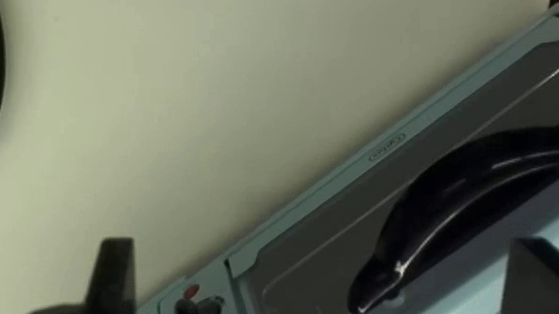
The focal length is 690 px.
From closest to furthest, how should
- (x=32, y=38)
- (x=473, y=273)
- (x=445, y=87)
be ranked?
(x=473, y=273) → (x=32, y=38) → (x=445, y=87)

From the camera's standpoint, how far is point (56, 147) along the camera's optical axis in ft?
1.45

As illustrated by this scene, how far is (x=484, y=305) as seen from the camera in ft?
0.96

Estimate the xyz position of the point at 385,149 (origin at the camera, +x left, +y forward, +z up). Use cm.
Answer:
(-6.4, 43.5, 0.4)

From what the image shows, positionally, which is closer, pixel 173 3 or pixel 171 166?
pixel 173 3

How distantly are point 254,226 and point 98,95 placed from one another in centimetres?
14.1

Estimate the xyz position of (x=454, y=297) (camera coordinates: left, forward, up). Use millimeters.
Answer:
(-70, 294, -58)

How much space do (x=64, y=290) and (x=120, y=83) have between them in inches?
6.08

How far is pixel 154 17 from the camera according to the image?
431 millimetres

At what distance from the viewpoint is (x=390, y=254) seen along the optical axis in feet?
1.00

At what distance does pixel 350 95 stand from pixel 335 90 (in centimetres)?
1.1

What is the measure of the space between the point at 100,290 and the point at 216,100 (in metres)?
0.33

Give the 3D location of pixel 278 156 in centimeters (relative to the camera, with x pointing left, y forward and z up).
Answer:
(0.2, 47.2, 0.1)

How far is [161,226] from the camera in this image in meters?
0.47

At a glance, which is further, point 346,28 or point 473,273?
point 346,28

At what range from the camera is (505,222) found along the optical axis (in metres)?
0.30

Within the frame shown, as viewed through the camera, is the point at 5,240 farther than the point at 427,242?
Yes

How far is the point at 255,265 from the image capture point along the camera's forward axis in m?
0.42

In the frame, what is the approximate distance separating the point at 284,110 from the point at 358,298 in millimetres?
185

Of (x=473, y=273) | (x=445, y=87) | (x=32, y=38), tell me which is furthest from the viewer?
(x=445, y=87)

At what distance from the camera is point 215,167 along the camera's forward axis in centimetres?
46.7

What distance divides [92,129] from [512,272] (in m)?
0.33

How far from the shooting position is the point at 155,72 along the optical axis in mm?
441
